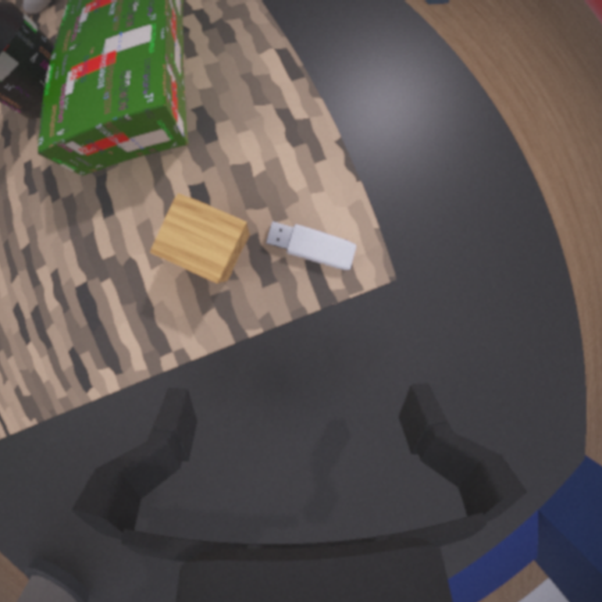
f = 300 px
(1) If you want to line up with the box at [114, 84], is it a left or a right move?
Solution: left
(2) Which one are the fingertips closer to: the spot at pixel [299, 6] or the spot at pixel [391, 408]?
Solution: the spot at pixel [391, 408]
(3) In the direction the fingers point, how far is the block at [200, 238] ahead of the jaws in cm?
Solution: 2.9 centimetres
(4) Where does the block at [200, 238] sit laterally compared with the fingertips in cm?
Solution: left: 4.2 centimetres
